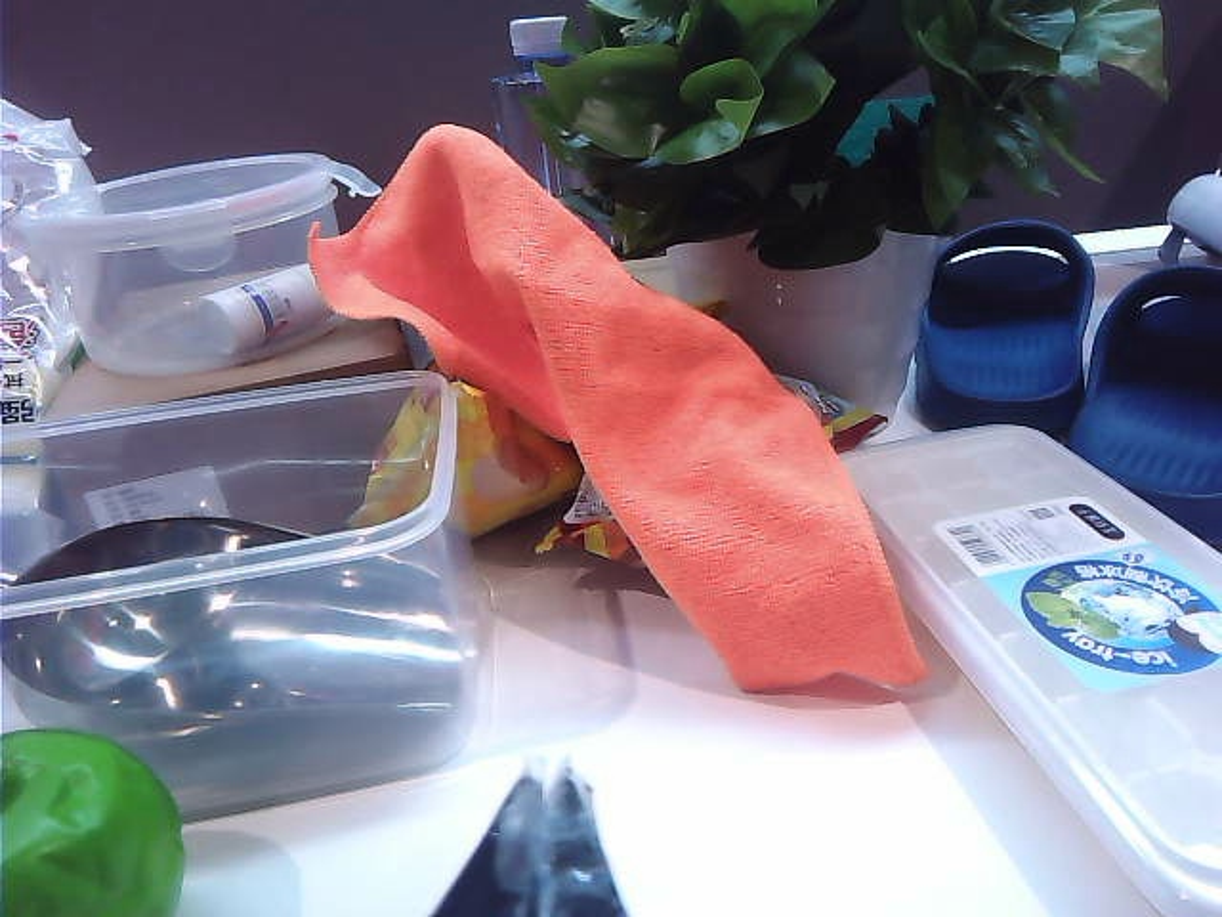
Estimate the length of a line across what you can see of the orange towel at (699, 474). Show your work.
Actual span ≈ 30.9 cm
Edges: (390, 186), (917, 677)
Span in pixels = √((917 − 390)² + (677 − 186)²) = 720 px
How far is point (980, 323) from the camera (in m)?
0.562
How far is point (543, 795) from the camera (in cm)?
29.8
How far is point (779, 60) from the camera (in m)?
0.340
